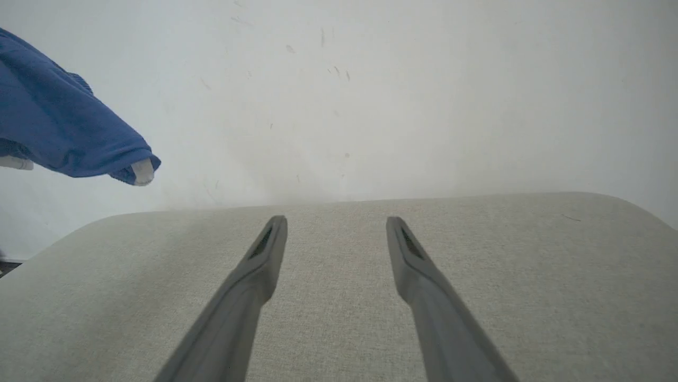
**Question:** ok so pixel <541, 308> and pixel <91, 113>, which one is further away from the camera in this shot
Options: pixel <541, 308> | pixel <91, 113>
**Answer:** pixel <91, 113>

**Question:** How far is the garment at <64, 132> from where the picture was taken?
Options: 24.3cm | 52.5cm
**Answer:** 24.3cm

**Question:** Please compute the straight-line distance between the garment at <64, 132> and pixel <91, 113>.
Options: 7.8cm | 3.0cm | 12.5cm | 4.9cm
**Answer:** 3.0cm

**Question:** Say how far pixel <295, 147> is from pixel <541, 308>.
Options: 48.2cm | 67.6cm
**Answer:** 48.2cm

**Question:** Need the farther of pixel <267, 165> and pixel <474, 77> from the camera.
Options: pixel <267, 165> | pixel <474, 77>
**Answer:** pixel <267, 165>

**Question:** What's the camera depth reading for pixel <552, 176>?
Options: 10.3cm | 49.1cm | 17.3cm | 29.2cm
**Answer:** 49.1cm

